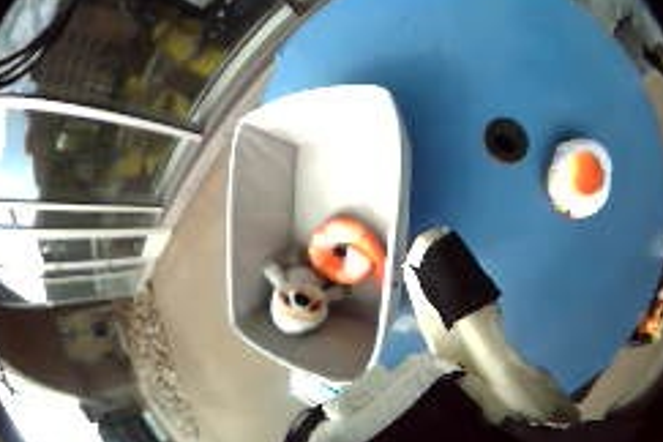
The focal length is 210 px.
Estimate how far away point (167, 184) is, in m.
1.86
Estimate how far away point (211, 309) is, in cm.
187.8
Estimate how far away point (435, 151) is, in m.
0.30
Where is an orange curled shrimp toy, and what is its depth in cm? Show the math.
Location: (347, 252)
Edge pixels: (346, 216), (346, 285)
Size in the image = 285 − 216 = 69 px
Real size ≈ 11.3 cm
Depth = focal length × real size / size in the image = 210 × 11.3 / 69 = 34.4 cm
